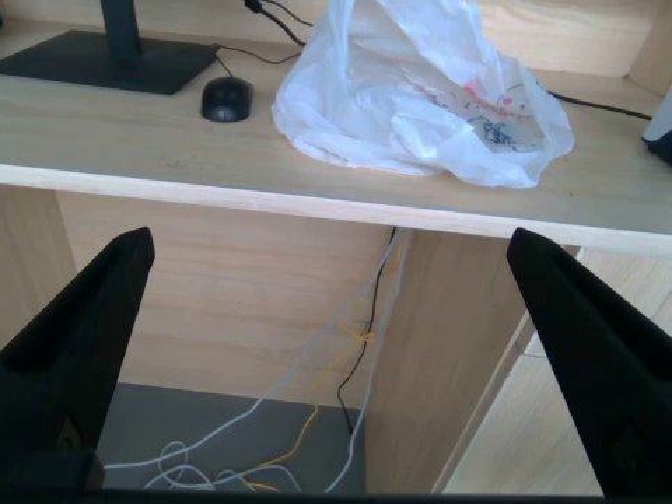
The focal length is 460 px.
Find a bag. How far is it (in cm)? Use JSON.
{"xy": [405, 100], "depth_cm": 34.7}
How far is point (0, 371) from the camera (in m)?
0.077
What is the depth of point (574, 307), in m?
0.098
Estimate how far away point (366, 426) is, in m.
1.126
